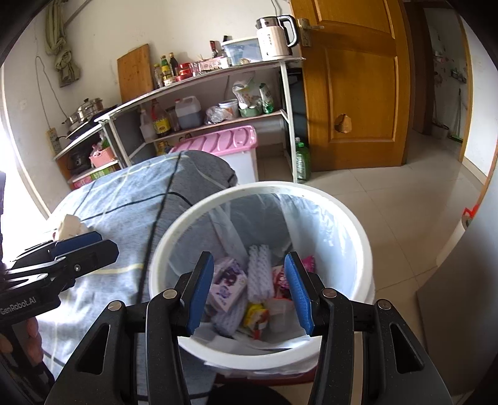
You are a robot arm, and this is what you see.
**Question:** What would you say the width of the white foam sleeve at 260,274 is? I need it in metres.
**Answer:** 0.038m

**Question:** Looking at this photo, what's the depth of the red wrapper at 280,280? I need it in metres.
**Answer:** 0.270m

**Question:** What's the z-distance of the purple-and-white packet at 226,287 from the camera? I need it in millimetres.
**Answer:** 250mm

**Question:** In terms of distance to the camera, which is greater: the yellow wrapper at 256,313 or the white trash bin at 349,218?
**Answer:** the yellow wrapper

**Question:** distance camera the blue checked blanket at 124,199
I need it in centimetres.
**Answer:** 33.3cm

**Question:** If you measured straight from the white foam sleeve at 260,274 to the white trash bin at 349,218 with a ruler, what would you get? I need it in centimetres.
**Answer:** 15.2cm

